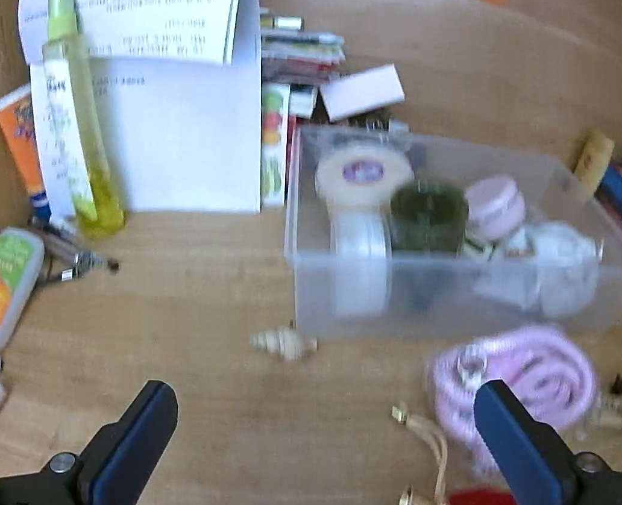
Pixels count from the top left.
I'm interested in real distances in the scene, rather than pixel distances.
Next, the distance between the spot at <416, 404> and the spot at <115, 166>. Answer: 30.1 cm
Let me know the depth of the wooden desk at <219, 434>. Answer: 17.4 cm
